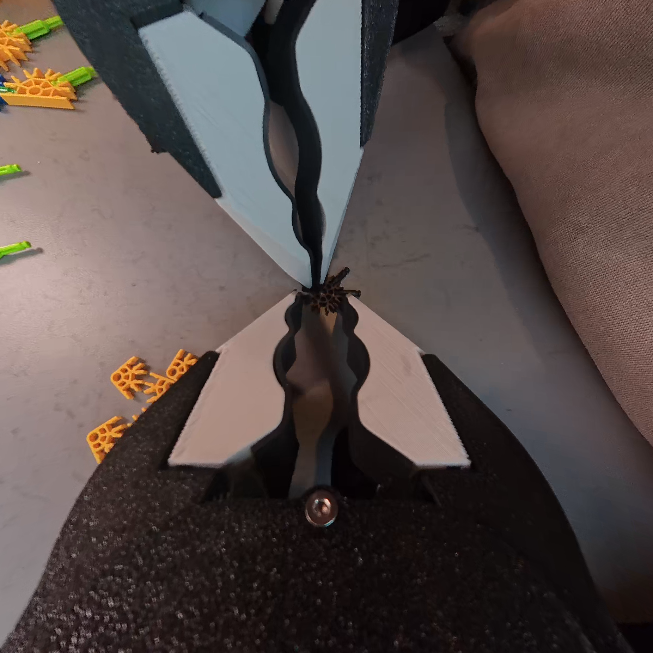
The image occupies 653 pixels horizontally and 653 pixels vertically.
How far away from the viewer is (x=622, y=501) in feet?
0.455

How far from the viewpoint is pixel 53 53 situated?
7.38 inches

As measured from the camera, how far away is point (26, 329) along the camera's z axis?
0.140m

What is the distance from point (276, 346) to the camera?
9.8 centimetres

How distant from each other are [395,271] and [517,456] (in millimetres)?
117

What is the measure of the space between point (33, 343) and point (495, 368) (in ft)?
0.769

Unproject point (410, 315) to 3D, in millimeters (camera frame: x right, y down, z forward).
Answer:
(48, -6, 158)

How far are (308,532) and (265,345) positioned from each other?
0.061 metres

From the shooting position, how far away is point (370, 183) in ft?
0.591

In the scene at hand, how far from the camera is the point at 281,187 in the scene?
105 millimetres

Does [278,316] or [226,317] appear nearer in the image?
[278,316]

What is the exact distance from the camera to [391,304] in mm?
159

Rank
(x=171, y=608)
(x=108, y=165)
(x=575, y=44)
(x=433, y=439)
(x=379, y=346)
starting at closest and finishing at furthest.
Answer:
(x=171, y=608) → (x=433, y=439) → (x=379, y=346) → (x=575, y=44) → (x=108, y=165)

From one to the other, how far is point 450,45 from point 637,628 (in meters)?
0.367

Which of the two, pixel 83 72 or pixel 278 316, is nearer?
pixel 278 316

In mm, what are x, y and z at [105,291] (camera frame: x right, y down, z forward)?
(-114, -18, 148)

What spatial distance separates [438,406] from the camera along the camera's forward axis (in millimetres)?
77

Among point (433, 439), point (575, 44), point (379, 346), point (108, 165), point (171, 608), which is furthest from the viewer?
point (108, 165)

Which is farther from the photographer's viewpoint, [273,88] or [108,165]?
[108,165]

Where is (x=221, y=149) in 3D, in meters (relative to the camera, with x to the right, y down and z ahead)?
(-0.032, -0.055, 0.088)

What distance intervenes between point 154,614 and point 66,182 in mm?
214

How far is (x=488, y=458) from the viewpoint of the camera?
0.064m

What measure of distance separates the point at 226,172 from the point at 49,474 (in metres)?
0.148
